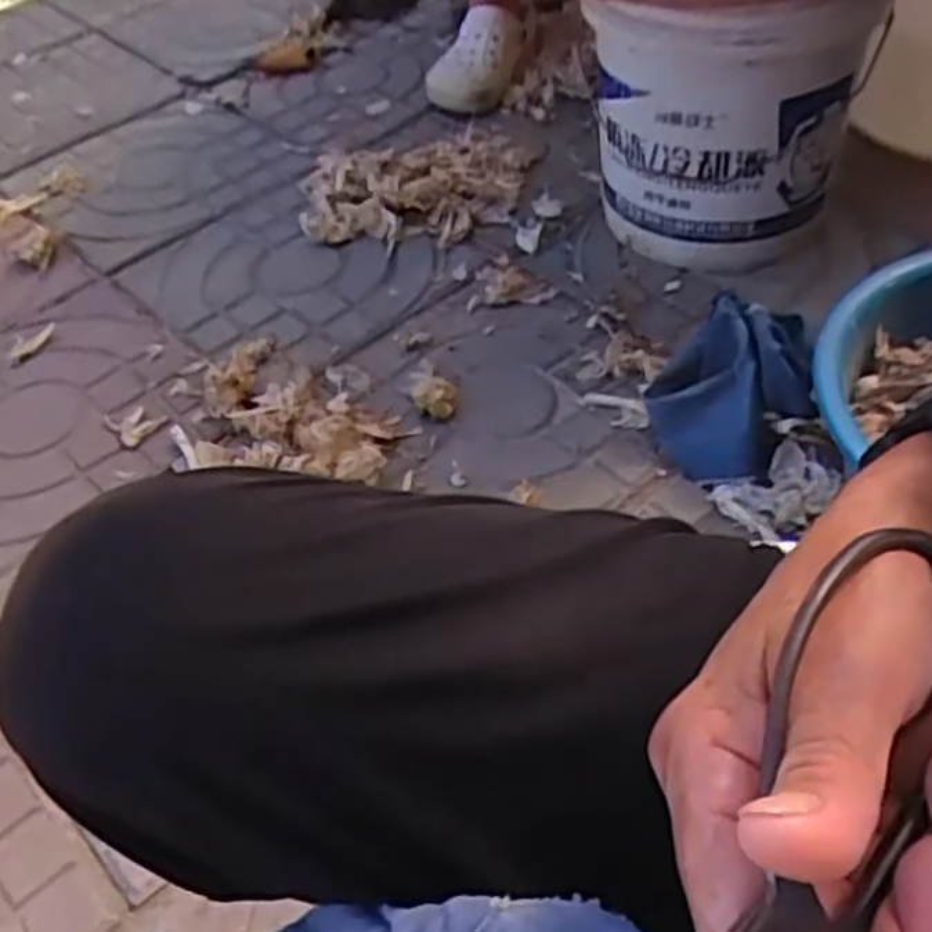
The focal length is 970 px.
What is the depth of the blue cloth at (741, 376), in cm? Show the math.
Opposite edges: (799, 315), (680, 471)
Actual span ≈ 15.7 cm
Span in pixels = √((799 - 680)² + (471 - 315)²) = 196 px
Distance = focal length × actual span / span in pixels = 970 × 15.7 / 196 = 77.7 cm
